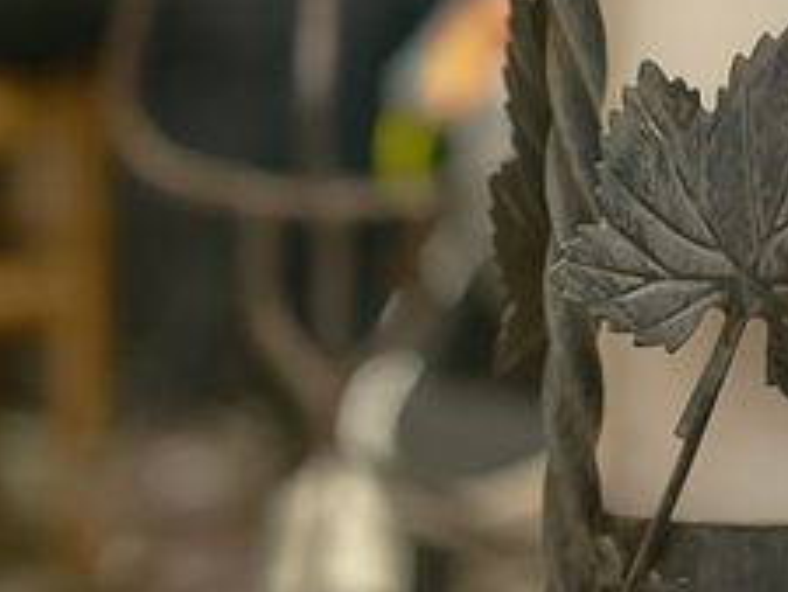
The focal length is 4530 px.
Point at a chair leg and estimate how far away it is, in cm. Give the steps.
Position in the image: (75, 264)
Edge pixels: (71, 82), (82, 453)
Apparent size = sqrt((82 - 71)^2 + (453 - 82)^2) = 371 px
Physical size: about 22.3 cm
Depth = focal length * physical size / apparent size = 4530 * 22.3 / 371 = 272.3 cm
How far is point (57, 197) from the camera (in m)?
2.680
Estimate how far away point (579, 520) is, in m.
1.389
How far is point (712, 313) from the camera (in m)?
1.399
